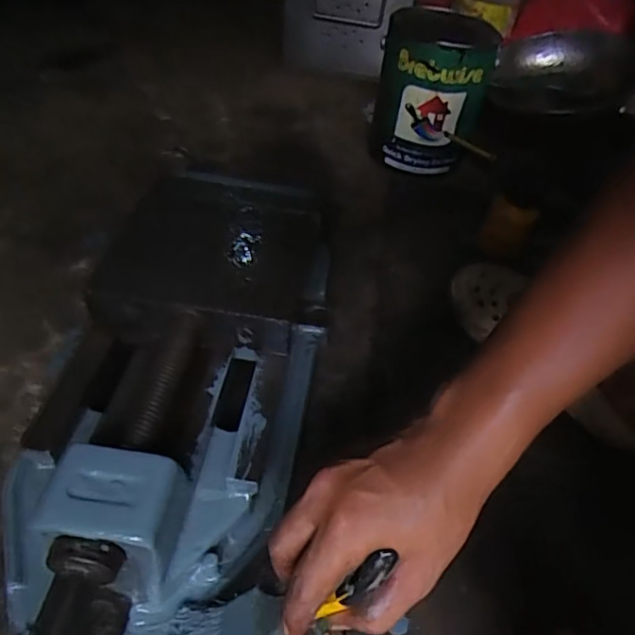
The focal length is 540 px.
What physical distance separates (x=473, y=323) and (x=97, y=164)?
641mm

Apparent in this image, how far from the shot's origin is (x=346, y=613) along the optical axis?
0.879 feet

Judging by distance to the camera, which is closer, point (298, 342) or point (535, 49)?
point (298, 342)

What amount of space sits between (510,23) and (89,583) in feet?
4.050

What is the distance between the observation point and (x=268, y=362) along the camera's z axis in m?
0.477

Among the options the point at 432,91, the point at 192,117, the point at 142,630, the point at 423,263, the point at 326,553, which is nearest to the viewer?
the point at 326,553

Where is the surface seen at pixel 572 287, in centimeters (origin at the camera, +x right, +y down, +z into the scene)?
(13.3, -1.6, 27.3)

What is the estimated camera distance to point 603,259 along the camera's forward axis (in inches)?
10.49

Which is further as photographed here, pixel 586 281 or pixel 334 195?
pixel 334 195

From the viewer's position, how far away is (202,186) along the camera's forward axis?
2.005 feet

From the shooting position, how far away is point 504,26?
1125 millimetres

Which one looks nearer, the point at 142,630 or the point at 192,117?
the point at 142,630

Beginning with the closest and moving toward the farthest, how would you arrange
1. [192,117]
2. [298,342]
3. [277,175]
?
[298,342], [277,175], [192,117]

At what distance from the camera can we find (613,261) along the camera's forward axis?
265 millimetres

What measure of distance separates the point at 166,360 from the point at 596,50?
0.905 meters

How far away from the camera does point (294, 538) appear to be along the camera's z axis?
0.277m

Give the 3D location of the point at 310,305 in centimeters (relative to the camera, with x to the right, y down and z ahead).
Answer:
(-0.7, -1.4, 60.4)

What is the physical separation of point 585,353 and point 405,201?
1.955 feet

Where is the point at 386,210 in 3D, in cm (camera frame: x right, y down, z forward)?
(10.5, -16.1, 81.0)

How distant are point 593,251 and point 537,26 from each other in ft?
3.505

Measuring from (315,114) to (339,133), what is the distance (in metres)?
0.071

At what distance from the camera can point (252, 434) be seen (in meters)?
0.420

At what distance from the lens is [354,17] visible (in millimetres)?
1102
